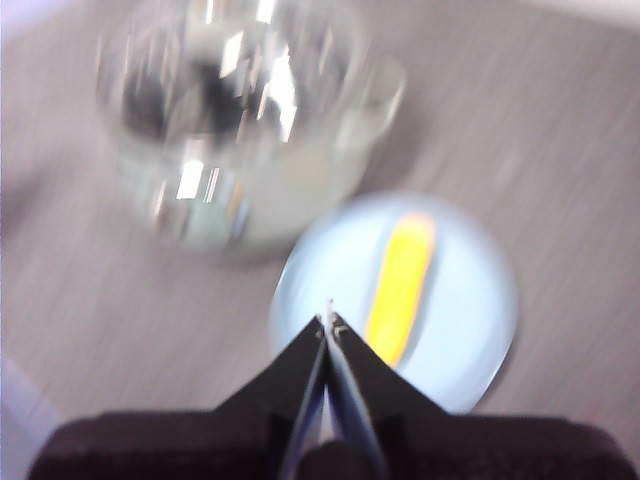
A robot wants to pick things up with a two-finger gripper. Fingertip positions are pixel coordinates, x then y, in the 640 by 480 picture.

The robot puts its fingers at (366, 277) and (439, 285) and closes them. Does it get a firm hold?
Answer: Yes

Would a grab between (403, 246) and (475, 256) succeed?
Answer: No

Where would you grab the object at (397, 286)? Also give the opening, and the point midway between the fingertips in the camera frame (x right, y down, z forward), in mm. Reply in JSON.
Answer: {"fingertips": [[367, 289], [429, 305]], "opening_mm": 56, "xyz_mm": [62, 52, 402]}

